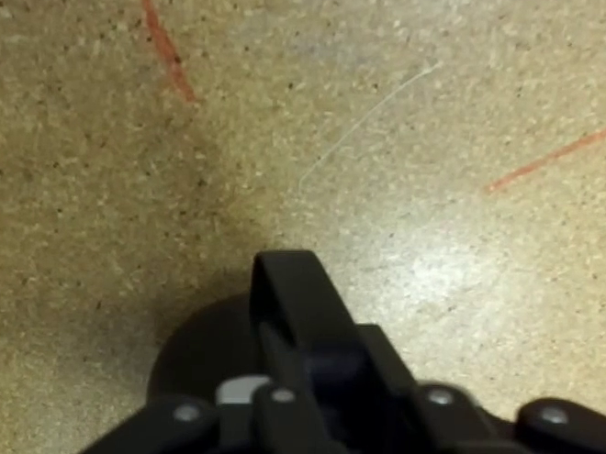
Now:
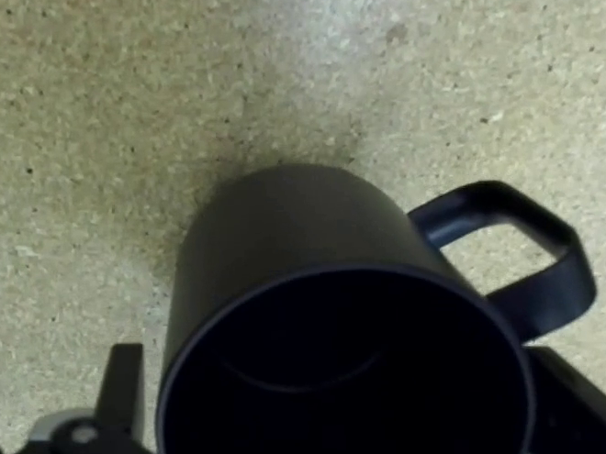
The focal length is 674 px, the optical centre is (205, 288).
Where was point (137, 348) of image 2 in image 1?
on the gripper
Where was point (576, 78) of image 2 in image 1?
out of view
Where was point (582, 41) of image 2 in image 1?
out of view
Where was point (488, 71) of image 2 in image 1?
out of view
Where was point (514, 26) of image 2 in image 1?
out of view
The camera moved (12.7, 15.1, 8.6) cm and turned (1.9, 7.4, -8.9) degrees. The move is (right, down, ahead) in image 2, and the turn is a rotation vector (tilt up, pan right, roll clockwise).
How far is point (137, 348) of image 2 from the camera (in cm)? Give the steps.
Match in image 1: it moves with the camera, so can't triangulate
Estimated depth ≈ 15.2 cm
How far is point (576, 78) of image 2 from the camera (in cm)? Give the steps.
Match in image 1: out of view, so can't triangulate
Estimated depth ≈ 23.4 cm
